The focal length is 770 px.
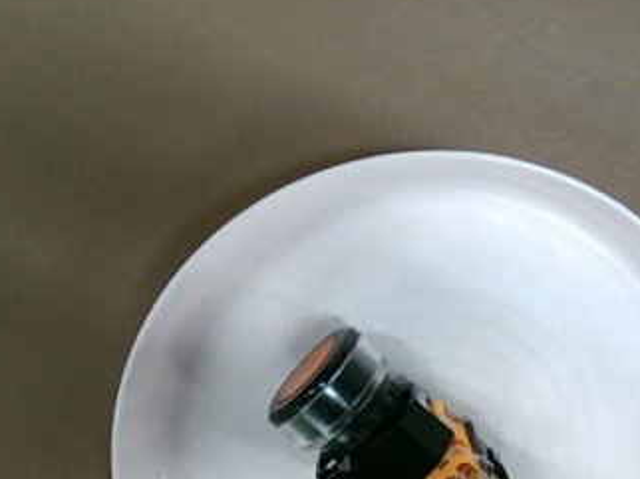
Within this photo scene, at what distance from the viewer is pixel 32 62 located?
0.225 m

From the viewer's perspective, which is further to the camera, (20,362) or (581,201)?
(20,362)

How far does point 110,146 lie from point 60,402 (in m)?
0.078

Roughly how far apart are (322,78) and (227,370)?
0.088 m

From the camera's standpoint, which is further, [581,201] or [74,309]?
[74,309]

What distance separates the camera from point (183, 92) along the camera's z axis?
0.223 m

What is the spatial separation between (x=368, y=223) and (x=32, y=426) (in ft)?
0.390

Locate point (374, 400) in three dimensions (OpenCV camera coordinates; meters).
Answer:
(0.015, 0.043, 0.200)

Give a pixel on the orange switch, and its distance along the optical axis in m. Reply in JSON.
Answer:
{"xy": [384, 438], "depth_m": 0.199}

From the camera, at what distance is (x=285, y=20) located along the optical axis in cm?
21.8

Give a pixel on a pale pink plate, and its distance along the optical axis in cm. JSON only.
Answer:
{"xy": [583, 340], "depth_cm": 21.8}

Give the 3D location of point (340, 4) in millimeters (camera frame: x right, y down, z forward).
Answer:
(6, -63, 216)

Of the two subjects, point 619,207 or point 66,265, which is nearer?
point 619,207

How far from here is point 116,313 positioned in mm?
233

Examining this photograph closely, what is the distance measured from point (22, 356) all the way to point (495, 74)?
159 mm

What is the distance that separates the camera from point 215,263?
8.48 inches

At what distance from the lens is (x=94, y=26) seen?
0.729ft

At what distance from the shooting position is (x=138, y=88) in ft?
0.733

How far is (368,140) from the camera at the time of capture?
0.723 feet
